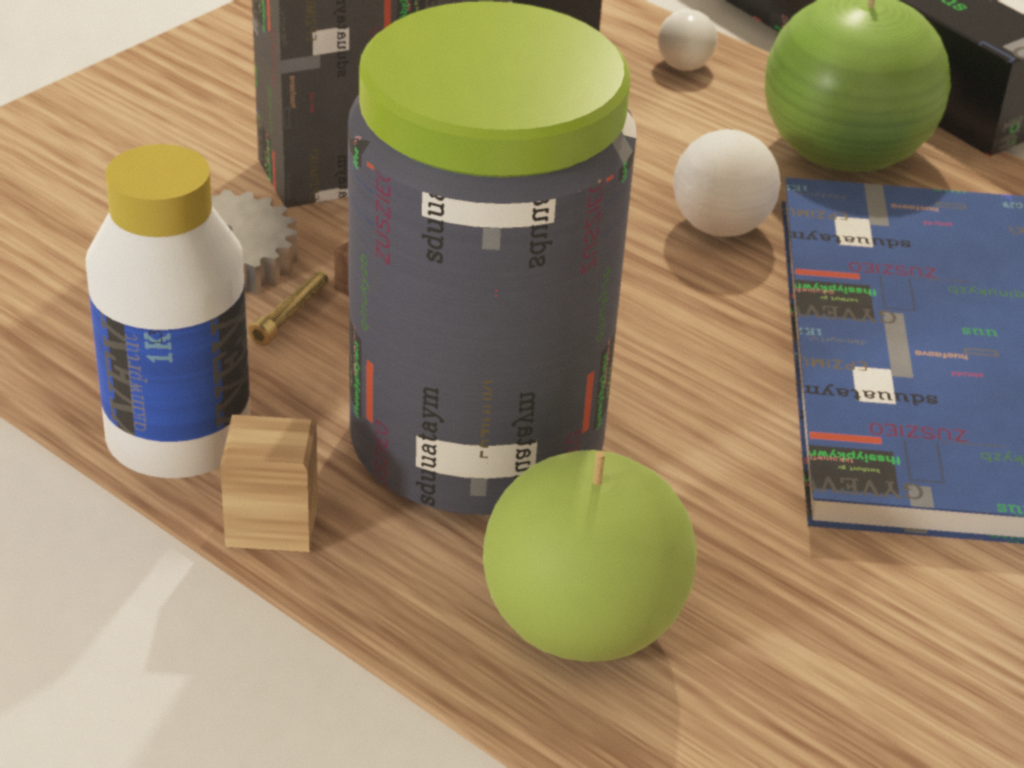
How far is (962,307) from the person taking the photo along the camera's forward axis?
667 millimetres

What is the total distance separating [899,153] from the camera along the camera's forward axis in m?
0.731

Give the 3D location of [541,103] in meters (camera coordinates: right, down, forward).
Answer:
(0.008, -0.076, 0.511)

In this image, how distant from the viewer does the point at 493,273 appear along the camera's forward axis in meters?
0.523

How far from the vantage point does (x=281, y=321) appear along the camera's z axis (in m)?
0.653

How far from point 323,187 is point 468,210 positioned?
21.5 cm

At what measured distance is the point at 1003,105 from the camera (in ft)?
2.473

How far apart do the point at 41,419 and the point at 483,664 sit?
0.176 metres

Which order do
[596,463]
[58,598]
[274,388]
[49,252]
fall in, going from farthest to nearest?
[49,252]
[274,388]
[58,598]
[596,463]

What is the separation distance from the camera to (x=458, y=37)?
0.538 m

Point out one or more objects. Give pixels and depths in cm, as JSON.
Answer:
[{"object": "jar", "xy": [484, 246], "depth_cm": 51.7}, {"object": "bolt", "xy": [275, 319], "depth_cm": 65.0}]

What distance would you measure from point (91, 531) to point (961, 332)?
0.990 feet

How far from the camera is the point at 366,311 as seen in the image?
0.554 m

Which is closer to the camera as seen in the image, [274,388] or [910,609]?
[910,609]

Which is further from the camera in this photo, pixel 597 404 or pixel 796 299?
pixel 796 299

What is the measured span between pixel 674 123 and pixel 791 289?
4.74 inches

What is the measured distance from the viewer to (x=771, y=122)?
0.783 meters

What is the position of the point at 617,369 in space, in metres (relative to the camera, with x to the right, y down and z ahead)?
(0.036, -0.005, 0.649)
